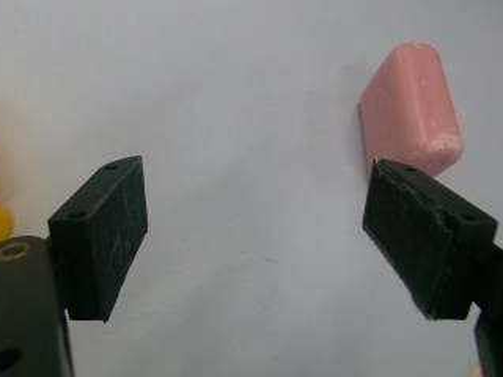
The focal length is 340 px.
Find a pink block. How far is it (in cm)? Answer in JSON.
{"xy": [411, 110], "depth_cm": 17.8}
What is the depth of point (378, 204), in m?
0.101
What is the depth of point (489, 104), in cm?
25.3
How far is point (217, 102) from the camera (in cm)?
23.1
